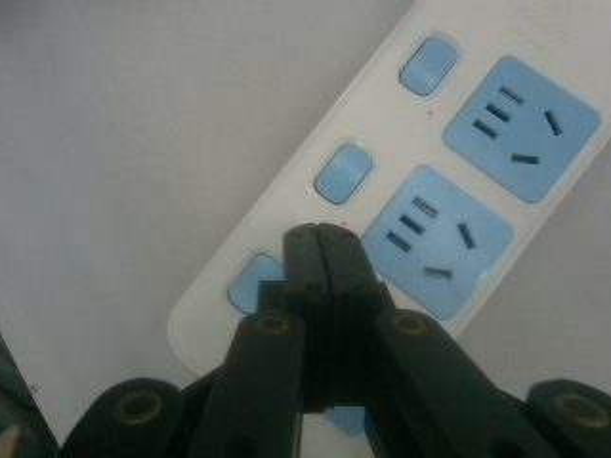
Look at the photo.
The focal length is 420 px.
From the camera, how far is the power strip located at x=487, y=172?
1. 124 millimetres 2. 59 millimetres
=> 1
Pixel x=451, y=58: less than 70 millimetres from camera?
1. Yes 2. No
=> 2
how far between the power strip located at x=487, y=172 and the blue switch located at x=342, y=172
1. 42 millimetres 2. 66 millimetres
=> 1
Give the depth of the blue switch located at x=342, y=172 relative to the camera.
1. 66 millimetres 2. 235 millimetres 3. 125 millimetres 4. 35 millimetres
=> 3
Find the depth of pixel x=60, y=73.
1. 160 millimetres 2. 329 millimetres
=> 1
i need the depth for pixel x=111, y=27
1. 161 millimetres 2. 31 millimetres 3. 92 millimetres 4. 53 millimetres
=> 1
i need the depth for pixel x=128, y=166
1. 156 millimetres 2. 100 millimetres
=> 1
